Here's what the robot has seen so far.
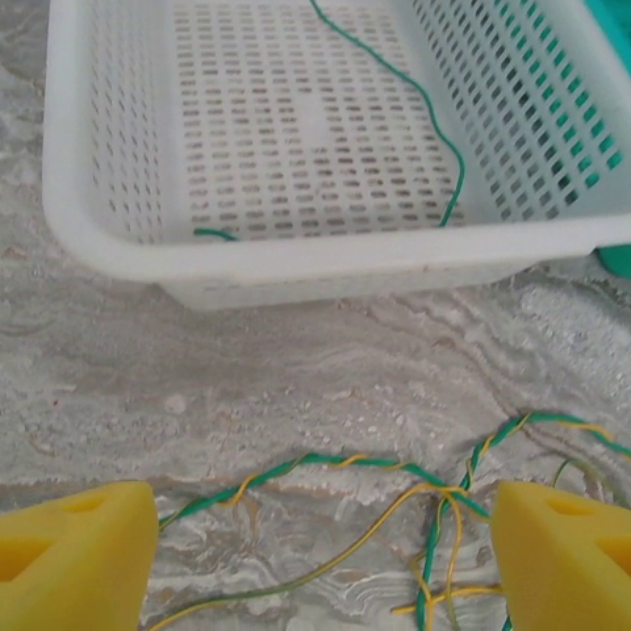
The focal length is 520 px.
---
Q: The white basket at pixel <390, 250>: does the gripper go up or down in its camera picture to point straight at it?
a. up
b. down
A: a
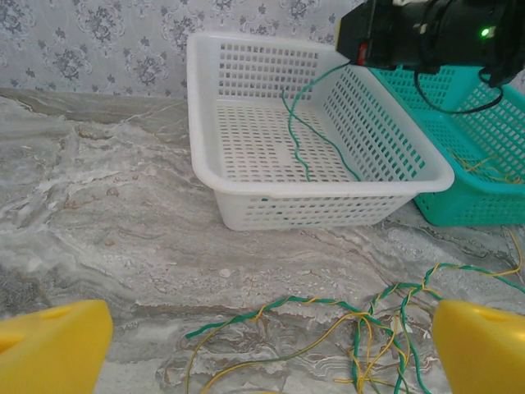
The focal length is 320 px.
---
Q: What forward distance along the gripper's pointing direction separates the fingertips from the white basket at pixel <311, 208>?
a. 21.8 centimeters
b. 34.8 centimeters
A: a
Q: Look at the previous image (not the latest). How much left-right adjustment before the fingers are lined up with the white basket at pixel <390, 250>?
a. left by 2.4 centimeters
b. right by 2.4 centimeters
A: b
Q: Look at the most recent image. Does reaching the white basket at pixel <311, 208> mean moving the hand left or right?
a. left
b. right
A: b
